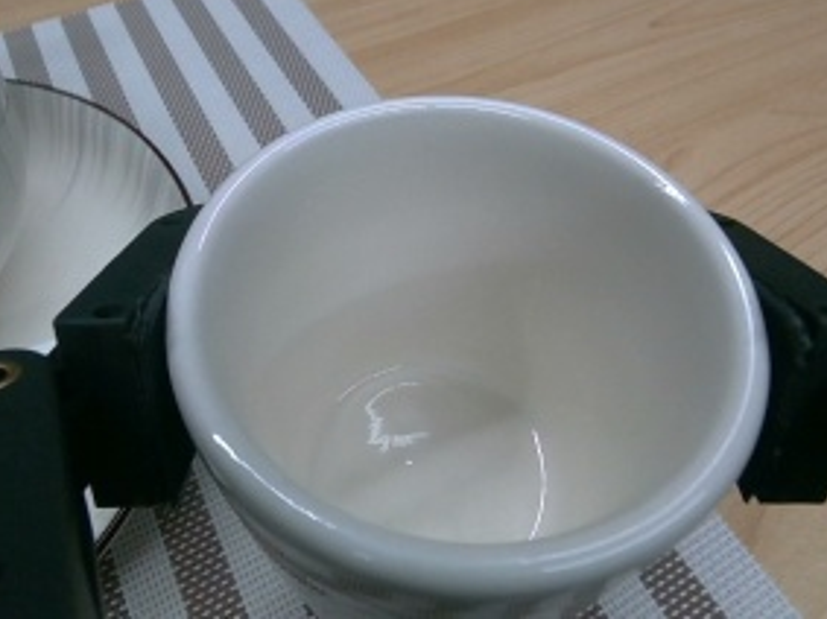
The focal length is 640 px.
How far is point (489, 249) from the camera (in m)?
0.109
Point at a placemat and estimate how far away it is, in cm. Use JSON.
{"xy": [208, 56], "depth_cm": 24.8}
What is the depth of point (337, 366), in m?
0.121
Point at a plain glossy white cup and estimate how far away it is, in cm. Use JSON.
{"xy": [466, 334], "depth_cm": 12.3}
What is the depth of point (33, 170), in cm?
19.2
